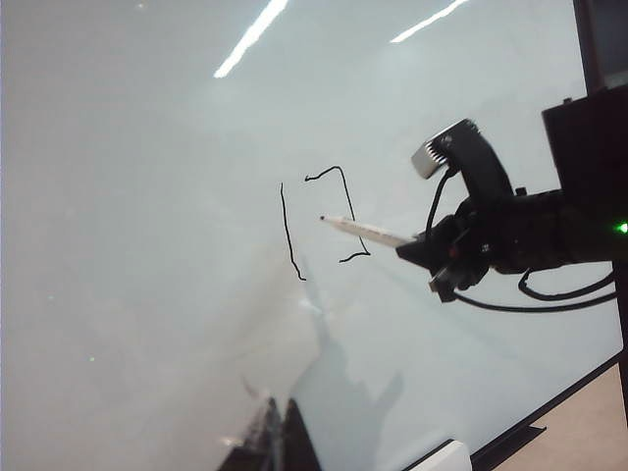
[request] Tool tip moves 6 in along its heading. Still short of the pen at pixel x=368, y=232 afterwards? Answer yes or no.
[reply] yes
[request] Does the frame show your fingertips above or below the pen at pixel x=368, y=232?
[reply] below
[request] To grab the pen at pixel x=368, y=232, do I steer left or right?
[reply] right
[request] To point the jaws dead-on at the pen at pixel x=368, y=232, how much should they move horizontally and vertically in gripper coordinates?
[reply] 2.1 in to the right, 5.6 in down
